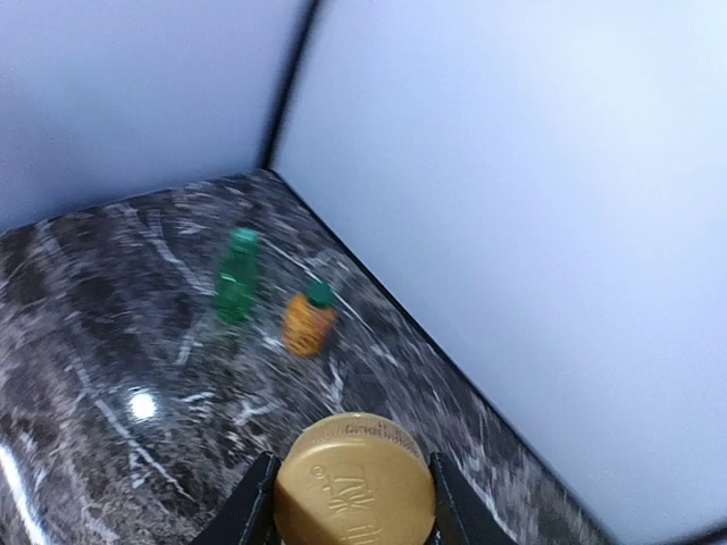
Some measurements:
Question: If a cursor that belongs on the gold cap located at <354, 489> sat on the green bottle located at <236, 276> instead, which way would it be off, left or right?
Answer: left

Question: First claim: the green bottle located at <236, 276> is nearer the camera than the gold cap located at <354, 489>. Second claim: the gold cap located at <354, 489> is nearer the camera than the green bottle located at <236, 276>. Which is true, the second claim or the first claim?
Answer: the second claim

Question: In a horizontally flipped, selfie-style version of this photo, is the green bottle located at <236, 276> on the right or left?
Answer: right

Question: If a second camera were placed far out along the first camera's view direction, facing back at it, which object would it see as more distant, the gold cap located at <354, 489> or the green bottle located at <236, 276>?
Answer: the gold cap

